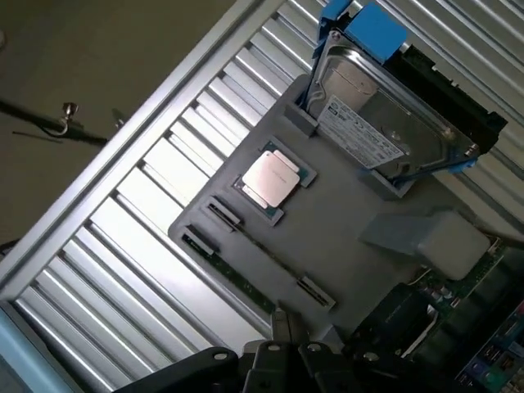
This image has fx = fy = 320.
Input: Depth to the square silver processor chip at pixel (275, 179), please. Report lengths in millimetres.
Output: 295 mm, roughly.
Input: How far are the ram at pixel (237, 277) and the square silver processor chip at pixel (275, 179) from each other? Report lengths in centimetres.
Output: approx 9.6 cm
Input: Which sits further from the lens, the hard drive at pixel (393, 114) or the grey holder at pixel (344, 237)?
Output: That would be the grey holder.
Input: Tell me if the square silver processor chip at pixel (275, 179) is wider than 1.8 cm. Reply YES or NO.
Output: YES
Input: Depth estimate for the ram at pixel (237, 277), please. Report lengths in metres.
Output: Looks like 0.296 m.
